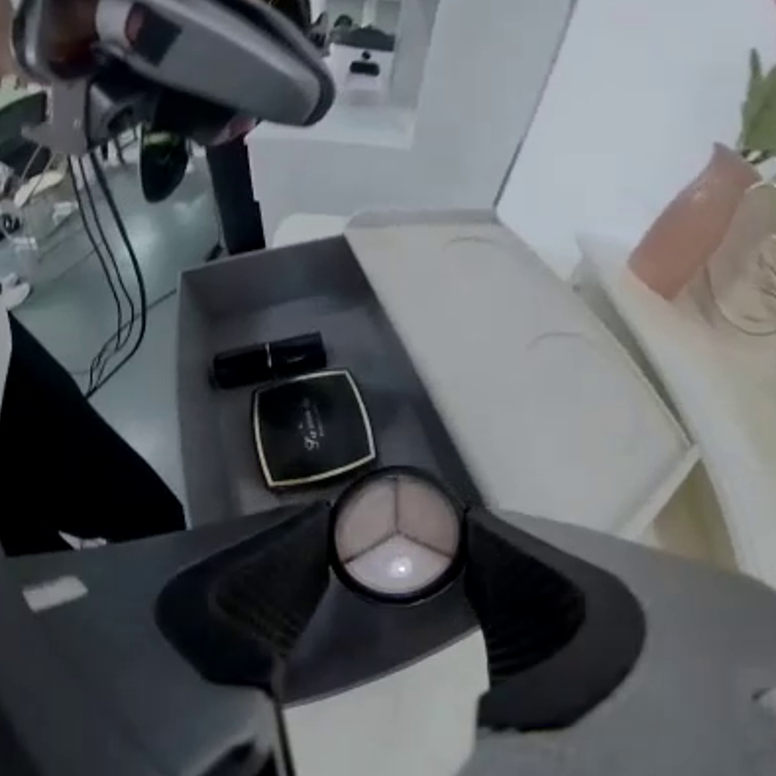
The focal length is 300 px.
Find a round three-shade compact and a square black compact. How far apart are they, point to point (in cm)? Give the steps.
Round three-shade compact: at (397, 541), depth ≈ 9.1 cm
Square black compact: at (313, 425), depth ≈ 16.3 cm
Difference across the image ≈ 5.4 cm
Depth difference = 16.3 - 9.1 = 7.2 cm
Total distance = √(difference across the image² + depth difference²) = √(5.4² + 7.2²) = 9.0 cm
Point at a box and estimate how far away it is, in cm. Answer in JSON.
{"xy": [281, 293], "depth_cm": 22.2}
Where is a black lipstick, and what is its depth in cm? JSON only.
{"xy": [268, 356], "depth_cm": 18.5}
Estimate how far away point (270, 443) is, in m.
0.154
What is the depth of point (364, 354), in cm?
22.1
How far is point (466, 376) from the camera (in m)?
0.145
